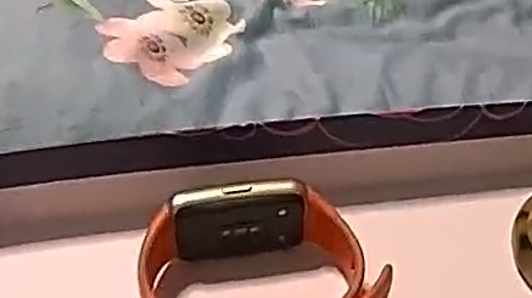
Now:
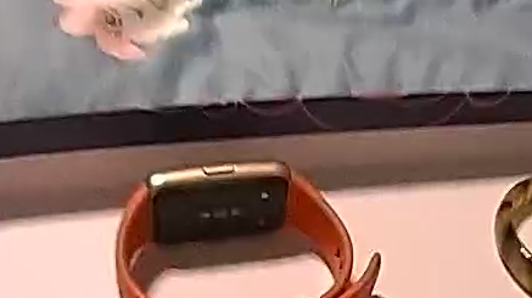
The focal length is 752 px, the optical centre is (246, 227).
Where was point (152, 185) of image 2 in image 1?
[174, 205]
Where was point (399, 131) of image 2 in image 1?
[418, 147]
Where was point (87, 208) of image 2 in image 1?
[118, 228]
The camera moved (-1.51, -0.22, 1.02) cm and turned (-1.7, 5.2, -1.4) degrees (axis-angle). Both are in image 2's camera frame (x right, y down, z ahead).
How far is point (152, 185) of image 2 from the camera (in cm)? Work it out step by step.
In image 1: (174, 205)
Lens distortion: small
Corrected for the turn = (174, 205) rotated by (1.7, -5.2, 1.4) degrees = (105, 180)
Parallax in x = 105 - 152 = -47 px
Pixels from centre = 105 - 246 = -141 px
Depth = (focal length * move right - pixels from centre * move ahead) / parallax = (752 * (-1.51) - (-141) * 1.02) / (-47) = (-1135.52 - (-143.82)) / (-47) = -991.7 / (-47) = 21.1 cm
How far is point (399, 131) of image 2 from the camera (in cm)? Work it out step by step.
In image 1: (418, 147)
Lens distortion: small
Corrected for the turn = (418, 147) rotated by (1.7, -5.2, 1.4) degrees = (350, 129)
Parallax in x = 350 - 399 = -49 px
Pixels from centre = 350 - 246 = 104 px
Depth = (focal length * move right - pixels from centre * move ahead) / parallax = (752 * (-1.51) - 104 * 1.02) / (-49) = (-1135.52 - 106.08) / (-49) = -1241.6 / (-49) = 25.3 cm
